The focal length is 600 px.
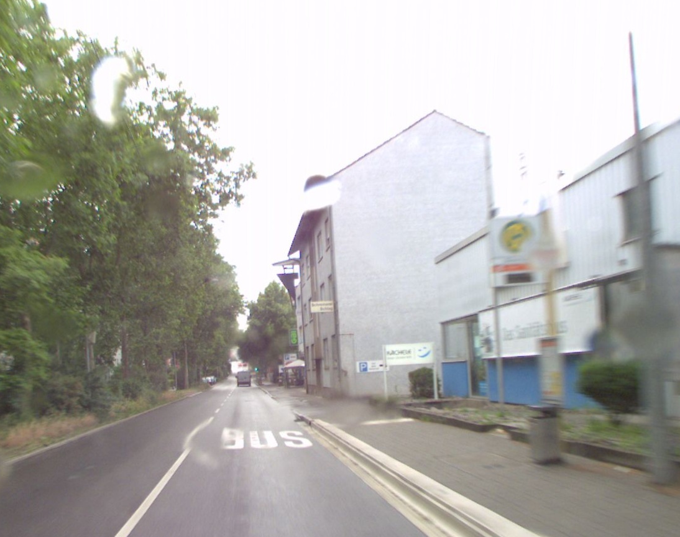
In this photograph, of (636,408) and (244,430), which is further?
(244,430)

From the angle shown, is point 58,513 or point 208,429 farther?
point 208,429

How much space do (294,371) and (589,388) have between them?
193 ft

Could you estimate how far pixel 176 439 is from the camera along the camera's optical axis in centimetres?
1372

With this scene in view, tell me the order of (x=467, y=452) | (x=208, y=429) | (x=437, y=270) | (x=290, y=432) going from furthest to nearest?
(x=437, y=270), (x=208, y=429), (x=290, y=432), (x=467, y=452)

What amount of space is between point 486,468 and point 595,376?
2.45 meters

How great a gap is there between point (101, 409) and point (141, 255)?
9514 millimetres

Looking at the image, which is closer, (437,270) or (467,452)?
(467,452)

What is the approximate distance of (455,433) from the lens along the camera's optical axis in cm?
1176

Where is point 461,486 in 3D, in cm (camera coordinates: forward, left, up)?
(690, -135, -247)

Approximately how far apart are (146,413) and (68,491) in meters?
18.2

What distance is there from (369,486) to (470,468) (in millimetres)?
1342

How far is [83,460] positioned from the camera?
10.4 meters

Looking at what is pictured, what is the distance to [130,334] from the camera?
37.4 meters

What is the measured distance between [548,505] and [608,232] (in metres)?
8.86

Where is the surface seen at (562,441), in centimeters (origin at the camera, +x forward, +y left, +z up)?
(840, -289, -233)

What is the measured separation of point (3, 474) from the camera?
8858 millimetres

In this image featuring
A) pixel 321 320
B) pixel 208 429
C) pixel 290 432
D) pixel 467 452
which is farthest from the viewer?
pixel 321 320

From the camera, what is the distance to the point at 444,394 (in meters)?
22.8

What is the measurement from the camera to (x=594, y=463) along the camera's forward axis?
7.85m

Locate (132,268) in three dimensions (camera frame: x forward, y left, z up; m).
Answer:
(24.22, 8.69, 0.03)

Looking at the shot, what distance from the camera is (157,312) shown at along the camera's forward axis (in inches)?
1496

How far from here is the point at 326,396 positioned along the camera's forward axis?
32.9 metres
